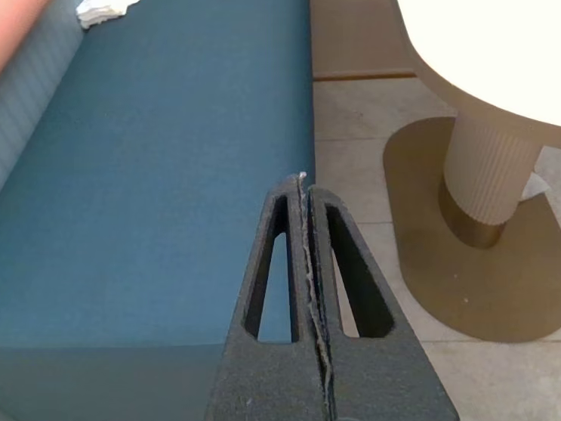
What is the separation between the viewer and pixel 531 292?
1103mm

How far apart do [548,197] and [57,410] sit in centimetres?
120.6

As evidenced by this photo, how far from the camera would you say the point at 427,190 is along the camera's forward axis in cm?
131.2

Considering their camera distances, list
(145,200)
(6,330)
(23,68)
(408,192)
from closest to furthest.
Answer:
(6,330) → (145,200) → (23,68) → (408,192)

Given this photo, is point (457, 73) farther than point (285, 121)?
No

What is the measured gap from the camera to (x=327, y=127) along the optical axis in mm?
1503

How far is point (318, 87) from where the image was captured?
163.7 cm

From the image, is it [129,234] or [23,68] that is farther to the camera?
[23,68]

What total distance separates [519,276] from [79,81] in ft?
3.338

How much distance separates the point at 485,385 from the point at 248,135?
0.670 metres

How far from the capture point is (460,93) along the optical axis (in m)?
0.390

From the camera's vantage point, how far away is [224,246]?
2.021 feet

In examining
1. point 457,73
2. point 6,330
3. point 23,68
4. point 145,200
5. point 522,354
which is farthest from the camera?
point 522,354

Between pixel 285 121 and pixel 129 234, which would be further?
pixel 285 121

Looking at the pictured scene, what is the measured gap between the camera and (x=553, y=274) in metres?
1.130

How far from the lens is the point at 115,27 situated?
105.6 centimetres

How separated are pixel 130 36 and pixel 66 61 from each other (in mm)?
141

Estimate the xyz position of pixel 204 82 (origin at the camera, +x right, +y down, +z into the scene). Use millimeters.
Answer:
(-139, -229, 882)

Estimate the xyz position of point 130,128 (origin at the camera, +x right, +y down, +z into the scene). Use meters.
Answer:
(-0.252, -0.135, 0.807)

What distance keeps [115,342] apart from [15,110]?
1.590ft

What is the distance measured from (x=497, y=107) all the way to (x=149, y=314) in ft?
1.342

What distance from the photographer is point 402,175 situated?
53.31 inches

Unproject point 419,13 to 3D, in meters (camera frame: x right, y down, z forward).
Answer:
(0.133, -0.190, 0.487)
